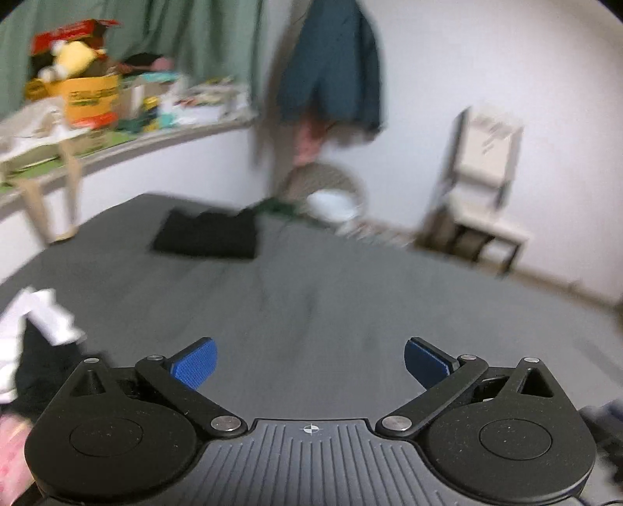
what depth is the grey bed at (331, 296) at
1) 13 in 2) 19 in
2) 19 in
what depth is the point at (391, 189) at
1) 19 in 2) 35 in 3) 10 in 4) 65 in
4) 65 in
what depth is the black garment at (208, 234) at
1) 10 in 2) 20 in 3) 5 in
2) 20 in
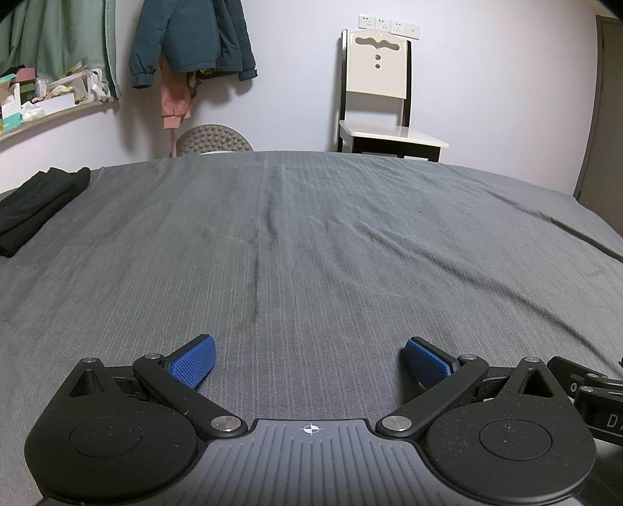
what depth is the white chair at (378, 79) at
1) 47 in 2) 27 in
1) 47 in
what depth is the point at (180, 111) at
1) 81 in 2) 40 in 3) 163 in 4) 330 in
2) 40 in
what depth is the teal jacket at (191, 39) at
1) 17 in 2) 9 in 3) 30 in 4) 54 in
3) 30 in
